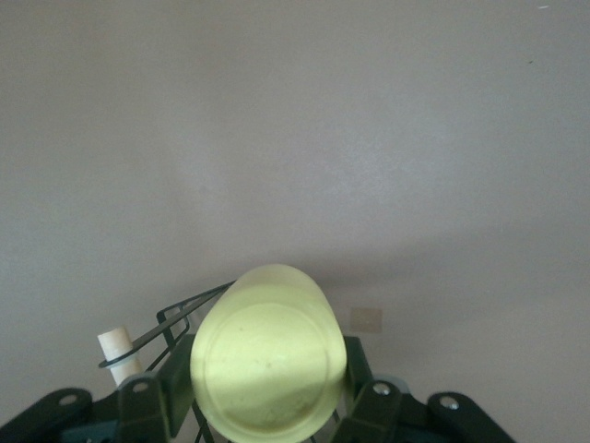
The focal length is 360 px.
What's the depth of the yellow cup at x=268, y=365 in this frame in cm? Tell me briefly. -> 11.7 cm.
From this vantage point, how far off is point x=21, y=174 in cm? Tell me briefly. -> 37.1 cm or so.
Any idea how far the yellow cup at x=268, y=365 is from point x=146, y=404 in cm? Tell me briefly. -> They're about 3.8 cm apart.
Please report the distance between the lens and point x=300, y=346. Give it in cm. Tell me briefly. -> Its depth is about 11.8 cm.
What's the z-distance of point x=178, y=148 from the camera in cm? Tell me briefly. -> Around 35.4 cm.
I want the one farther from the camera, point x=146, y=404 or point x=344, y=312. Tell me briefly. -> Point x=344, y=312 is further.
depth from camera for point x=522, y=184
Give it in cm. Tell me briefly. -> Estimated at 32.3 cm.
depth of point x=169, y=58
Give it in cm. Tell me briefly. -> I'd say 35.3 cm.
